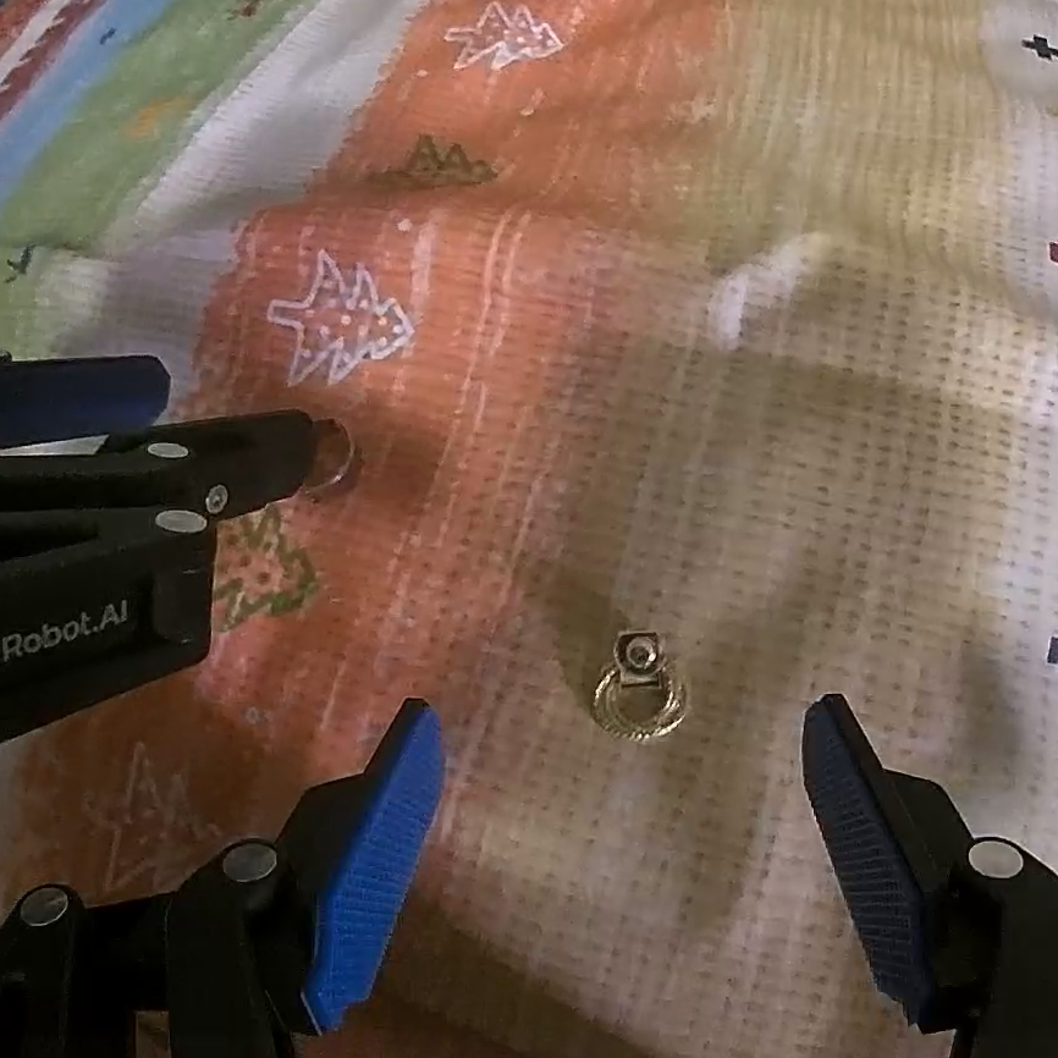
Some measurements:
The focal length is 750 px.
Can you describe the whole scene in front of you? My open gripper, with blue ridged pads on its jaws, is over a colourful striped cloth printed with spiky shapes. A small gold-coloured ring-like item with a squarish top lies on the cloth between the jaws. On the left, another black gripper reaches in with a thin ring-like loop at its tip.
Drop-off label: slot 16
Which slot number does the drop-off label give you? Slot 16
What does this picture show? It shows two black robot grippers over a striped, patterned cloth with a small gold-coloured ring-like item lying on it.
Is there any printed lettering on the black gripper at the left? Yes, it has pale lettering on its side.
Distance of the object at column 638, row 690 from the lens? 14.7cm
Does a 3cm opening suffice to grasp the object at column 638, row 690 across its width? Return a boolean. true
